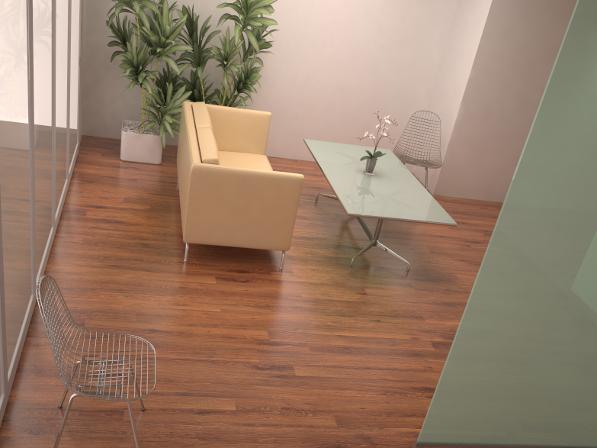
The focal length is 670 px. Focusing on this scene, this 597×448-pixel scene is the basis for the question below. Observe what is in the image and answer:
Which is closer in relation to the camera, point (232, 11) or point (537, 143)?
point (537, 143)

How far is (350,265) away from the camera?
5777mm

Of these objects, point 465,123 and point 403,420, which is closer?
point 403,420

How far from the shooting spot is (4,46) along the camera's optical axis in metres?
3.02

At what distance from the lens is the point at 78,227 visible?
551 centimetres

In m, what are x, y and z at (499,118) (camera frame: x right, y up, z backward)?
(2.19, 1.13, -7.67)

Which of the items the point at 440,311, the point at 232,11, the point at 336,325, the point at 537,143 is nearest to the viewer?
the point at 537,143

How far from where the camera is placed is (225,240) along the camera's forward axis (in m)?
5.30

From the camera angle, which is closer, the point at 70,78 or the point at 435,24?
the point at 70,78

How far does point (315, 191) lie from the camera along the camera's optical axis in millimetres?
7299

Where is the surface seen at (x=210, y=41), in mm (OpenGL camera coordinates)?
(-950, 1932, -7462)

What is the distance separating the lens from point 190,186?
5.06 m

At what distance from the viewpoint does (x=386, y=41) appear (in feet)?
25.6

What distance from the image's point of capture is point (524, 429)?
12.7 feet

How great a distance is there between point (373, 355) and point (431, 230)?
262 centimetres

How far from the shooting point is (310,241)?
6106 millimetres

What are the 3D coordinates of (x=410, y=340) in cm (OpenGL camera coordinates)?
(81, -84, -484)

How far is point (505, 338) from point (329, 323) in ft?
5.13

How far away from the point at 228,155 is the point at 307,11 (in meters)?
2.01

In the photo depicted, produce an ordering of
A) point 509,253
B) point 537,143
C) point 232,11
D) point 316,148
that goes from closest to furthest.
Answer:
1. point 537,143
2. point 509,253
3. point 316,148
4. point 232,11

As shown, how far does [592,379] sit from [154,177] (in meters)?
4.55

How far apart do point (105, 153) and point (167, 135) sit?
0.85 m

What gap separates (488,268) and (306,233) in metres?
3.03
